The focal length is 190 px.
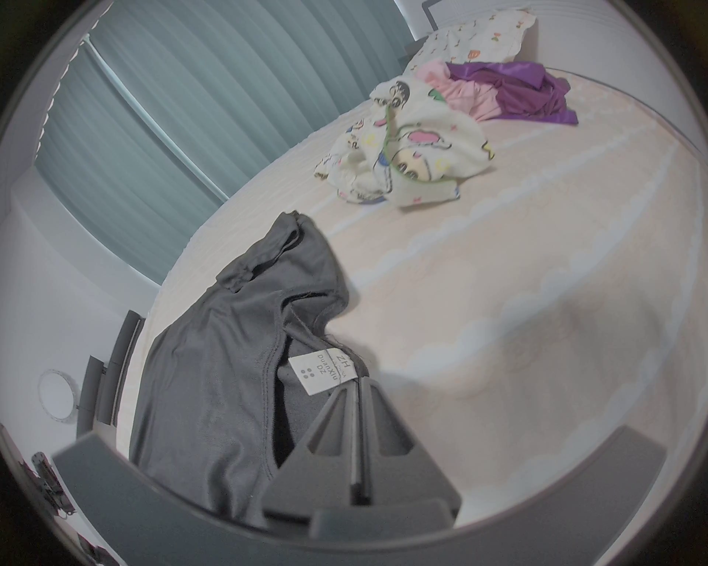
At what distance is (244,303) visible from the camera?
0.611ft

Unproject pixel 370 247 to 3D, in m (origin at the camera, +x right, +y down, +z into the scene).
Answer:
(0.015, -0.030, 0.162)

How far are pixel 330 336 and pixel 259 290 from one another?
0.107 m

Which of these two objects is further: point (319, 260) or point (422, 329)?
point (319, 260)

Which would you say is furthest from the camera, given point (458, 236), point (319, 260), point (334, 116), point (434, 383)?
point (334, 116)

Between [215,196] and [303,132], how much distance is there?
0.858 metres

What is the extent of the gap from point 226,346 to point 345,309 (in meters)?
0.135

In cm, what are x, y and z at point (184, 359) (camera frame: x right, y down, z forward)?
(-23.6, 10.6, 20.2)

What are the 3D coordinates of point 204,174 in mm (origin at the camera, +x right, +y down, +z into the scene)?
(-1129, -826, 1091)

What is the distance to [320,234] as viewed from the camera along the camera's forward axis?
0.198 metres

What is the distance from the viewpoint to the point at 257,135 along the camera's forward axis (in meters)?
1.023

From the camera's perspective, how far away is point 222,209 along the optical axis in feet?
2.870

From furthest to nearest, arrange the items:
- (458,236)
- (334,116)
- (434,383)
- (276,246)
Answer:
(334,116), (276,246), (458,236), (434,383)

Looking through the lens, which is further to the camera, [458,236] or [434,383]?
[458,236]

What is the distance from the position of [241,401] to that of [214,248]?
492mm

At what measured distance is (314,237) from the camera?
0.198 metres

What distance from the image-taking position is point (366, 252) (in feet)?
0.528

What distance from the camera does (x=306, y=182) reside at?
0.348 m

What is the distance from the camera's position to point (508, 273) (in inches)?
3.78

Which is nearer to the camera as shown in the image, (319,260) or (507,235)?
(507,235)

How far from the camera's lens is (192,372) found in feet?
0.589

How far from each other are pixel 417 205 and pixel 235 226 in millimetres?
484

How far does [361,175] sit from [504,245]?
0.468 feet
